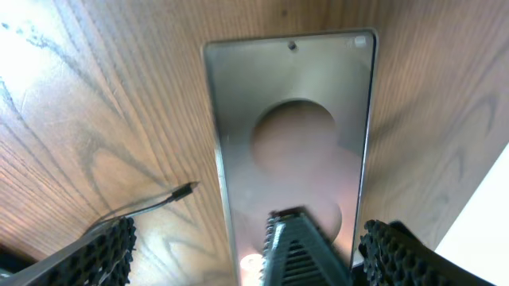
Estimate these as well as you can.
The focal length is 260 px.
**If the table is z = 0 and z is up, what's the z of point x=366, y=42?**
about 4.5 in

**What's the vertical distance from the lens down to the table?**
about 8.4 in

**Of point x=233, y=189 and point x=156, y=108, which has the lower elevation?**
point x=156, y=108

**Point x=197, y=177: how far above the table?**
about 0.0 in

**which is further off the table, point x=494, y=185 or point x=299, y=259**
point x=299, y=259

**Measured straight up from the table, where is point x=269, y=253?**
about 5.8 in

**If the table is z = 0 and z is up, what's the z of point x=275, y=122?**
about 4.8 in

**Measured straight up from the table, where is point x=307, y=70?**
about 4.6 in

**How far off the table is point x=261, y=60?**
about 4.4 in

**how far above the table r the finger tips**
about 6.5 in

